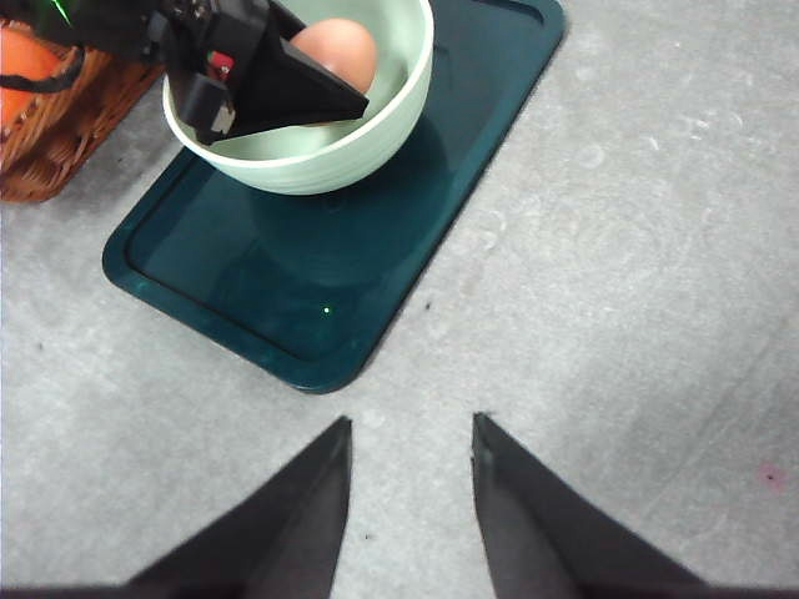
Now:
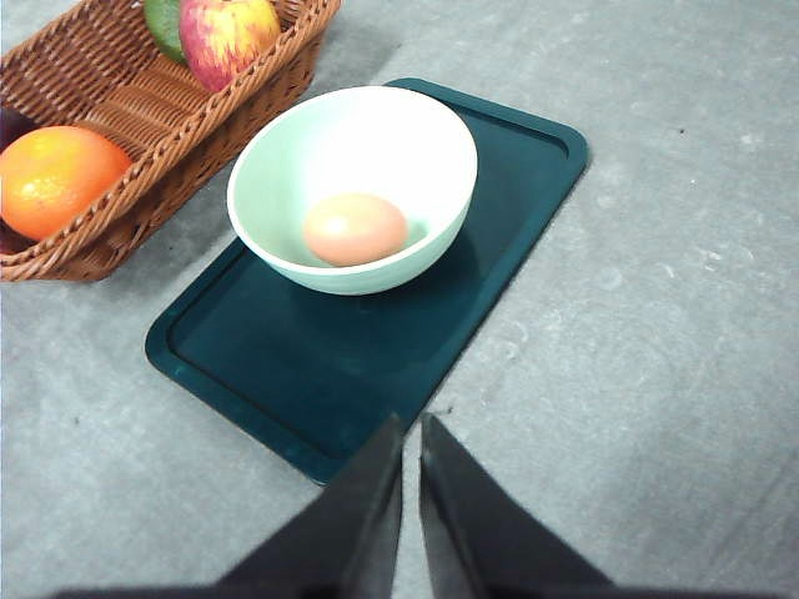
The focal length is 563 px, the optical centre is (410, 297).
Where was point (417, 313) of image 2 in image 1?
[388, 209]
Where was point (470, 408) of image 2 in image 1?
[448, 303]
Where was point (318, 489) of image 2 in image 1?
[298, 394]
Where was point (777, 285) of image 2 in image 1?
[767, 149]
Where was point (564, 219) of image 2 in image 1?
[542, 96]
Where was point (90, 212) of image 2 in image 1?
[19, 120]
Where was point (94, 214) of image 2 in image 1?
[23, 121]
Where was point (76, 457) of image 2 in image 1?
[44, 382]
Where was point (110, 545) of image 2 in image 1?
[89, 466]
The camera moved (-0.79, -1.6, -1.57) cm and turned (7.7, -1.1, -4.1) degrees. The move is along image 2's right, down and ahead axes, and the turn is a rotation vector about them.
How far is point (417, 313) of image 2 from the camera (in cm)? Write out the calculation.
Match in image 1: (388, 209)
Lens distortion: small
Corrected for the turn = (388, 209) rotated by (-7.7, 1.1, 4.1) degrees = (403, 284)
Disparity in y = 284 − 313 = -29 px
Pixels from centre = 284 − 297 = -13 px
Depth = (focal length × move down − pixels from centre × move ahead) ÷ disparity = (563 × (-1.6) − (-13) × (-1.57)) ÷ (-29) = (-900.8 − 20.41) ÷ (-29) = -921.21 ÷ (-29) = 31.8 cm
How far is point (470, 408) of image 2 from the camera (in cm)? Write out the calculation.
Match in image 1: (448, 303)
Lens distortion: small
Corrected for the turn = (448, 303) rotated by (-7.7, 1.1, 4.1) degrees = (456, 382)
Disparity in y = 382 − 408 = -26 px
Pixels from centre = 382 − 297 = 85 px
Depth = (focal length × move down − pixels from centre × move ahead) ÷ disparity = (563 × (-1.6) − 85 × (-1.57)) ÷ (-26) = (-900.8 − (-133.45)) ÷ (-26) = -767.35 ÷ (-26) = 29.5 cm
